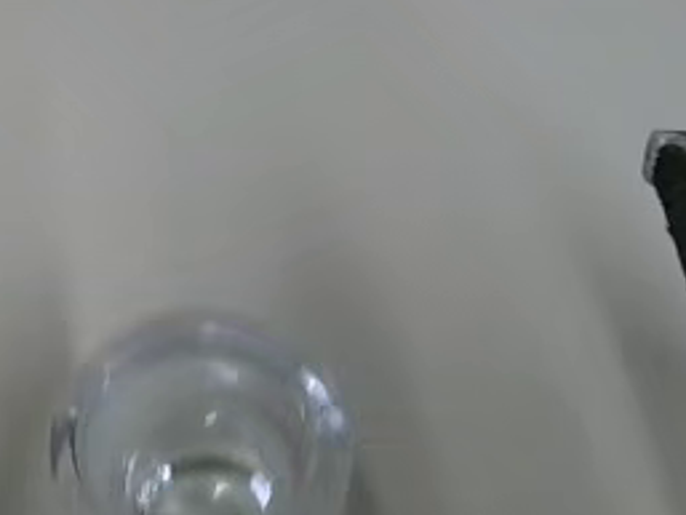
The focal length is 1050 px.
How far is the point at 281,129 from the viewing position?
0.158 m

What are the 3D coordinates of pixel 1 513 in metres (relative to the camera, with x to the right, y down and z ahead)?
(-0.038, 0.028, 0.116)

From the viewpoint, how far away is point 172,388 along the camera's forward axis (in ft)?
0.422

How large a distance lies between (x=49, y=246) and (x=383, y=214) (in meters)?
0.046

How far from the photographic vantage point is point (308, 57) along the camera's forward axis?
6.62 inches

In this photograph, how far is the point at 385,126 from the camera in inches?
6.27

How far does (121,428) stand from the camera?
124 millimetres

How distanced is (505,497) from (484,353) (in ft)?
0.060

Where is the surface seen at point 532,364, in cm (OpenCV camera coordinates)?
(2.3, 1.3, 13.6)

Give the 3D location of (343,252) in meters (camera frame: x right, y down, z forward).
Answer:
(0.000, -0.001, 0.144)

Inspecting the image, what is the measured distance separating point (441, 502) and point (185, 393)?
32 millimetres

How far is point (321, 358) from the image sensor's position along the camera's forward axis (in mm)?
133

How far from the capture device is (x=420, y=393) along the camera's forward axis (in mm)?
132

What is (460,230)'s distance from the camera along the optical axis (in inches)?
5.82

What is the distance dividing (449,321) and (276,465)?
0.030 meters

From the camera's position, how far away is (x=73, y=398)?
12.6 cm
